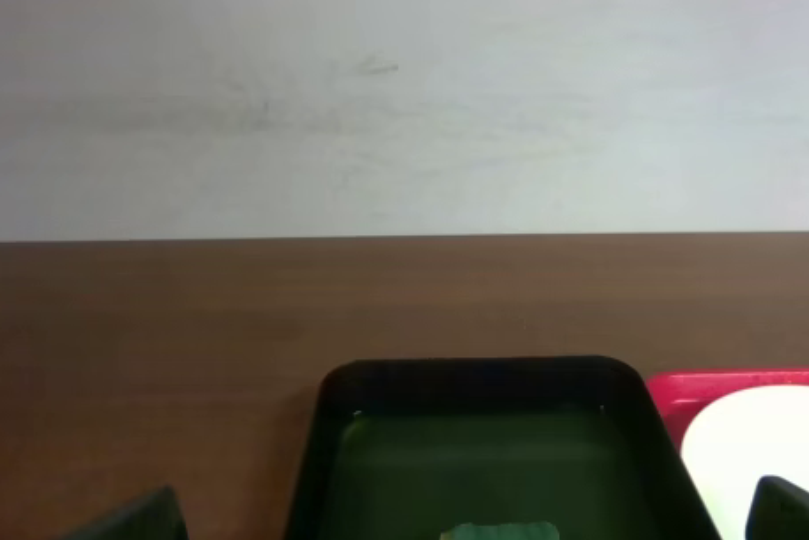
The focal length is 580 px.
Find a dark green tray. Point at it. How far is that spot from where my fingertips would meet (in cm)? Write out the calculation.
Where the fingertips would meet: at (464, 513), depth ≈ 9.5 cm
Dark green tray: at (455, 441), depth ≈ 34.2 cm
Ahead = object depth − fingertip depth = 34.2 − 9.5 = 24.7 cm
Right of the fingertips ≈ -0.8 cm
Down from the fingertips ≈ 4.5 cm
Distance = √(ahead² + right² + down²) = √(24.7² + (-0.8)² + 4.5²) = 25.1 cm
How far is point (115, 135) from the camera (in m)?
0.555
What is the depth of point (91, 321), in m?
0.464
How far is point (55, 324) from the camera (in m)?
0.457
